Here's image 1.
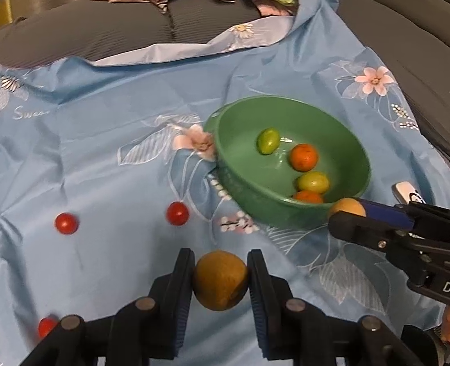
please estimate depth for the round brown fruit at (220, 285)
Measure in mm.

Approximately 96 millimeters.

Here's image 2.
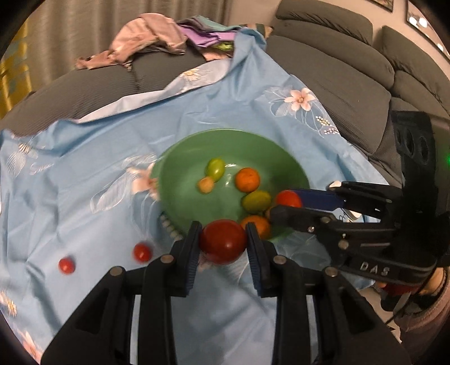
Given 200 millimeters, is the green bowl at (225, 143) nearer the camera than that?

no

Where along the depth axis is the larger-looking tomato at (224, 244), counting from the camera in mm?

Estimated at 97 millimeters.

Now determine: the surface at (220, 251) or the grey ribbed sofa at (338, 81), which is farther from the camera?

Looks like the grey ribbed sofa at (338, 81).

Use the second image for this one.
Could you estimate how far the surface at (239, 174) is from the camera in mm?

That's 280 millimeters.

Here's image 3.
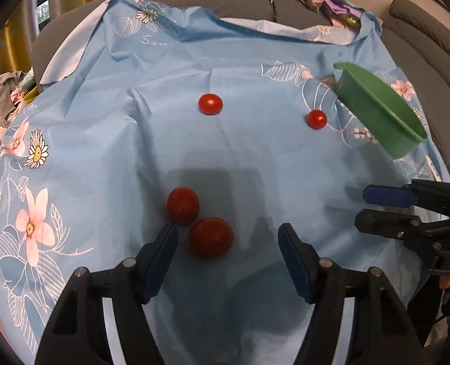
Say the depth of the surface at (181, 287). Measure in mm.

I'd estimate 114 millimeters.

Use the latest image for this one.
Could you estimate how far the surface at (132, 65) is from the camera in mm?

It's roughly 263 millimeters from the lens.

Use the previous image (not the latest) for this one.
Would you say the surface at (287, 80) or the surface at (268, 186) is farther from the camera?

The surface at (287, 80) is farther.

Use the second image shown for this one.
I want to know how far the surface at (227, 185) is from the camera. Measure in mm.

It's about 301 millimeters away.

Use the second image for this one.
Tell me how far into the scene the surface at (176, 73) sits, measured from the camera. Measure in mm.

About 474 millimeters from the camera.

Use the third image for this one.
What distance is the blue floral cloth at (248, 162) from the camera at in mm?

Estimated at 181 millimeters.

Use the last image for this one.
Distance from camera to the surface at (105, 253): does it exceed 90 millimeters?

yes

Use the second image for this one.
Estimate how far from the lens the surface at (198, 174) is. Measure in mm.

That's 299 millimeters.

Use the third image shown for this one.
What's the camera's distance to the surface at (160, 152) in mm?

I'd say 177 millimeters.

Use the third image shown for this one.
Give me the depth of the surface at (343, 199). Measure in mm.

Approximately 166 millimeters.

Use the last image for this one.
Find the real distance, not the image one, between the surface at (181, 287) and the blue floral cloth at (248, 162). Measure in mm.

Somewhere around 129 millimeters.

